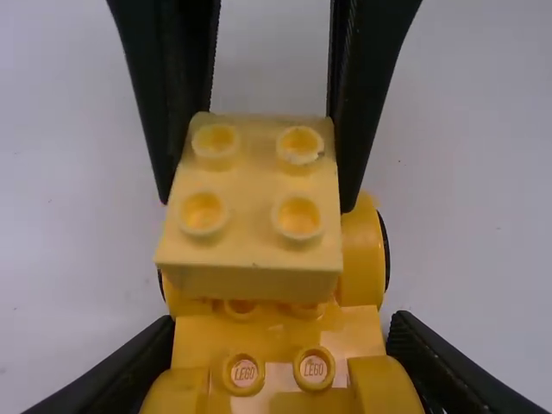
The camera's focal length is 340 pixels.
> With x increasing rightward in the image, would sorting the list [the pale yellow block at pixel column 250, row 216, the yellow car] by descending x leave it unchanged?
no
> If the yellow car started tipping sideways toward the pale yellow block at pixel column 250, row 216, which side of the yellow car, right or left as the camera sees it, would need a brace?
left
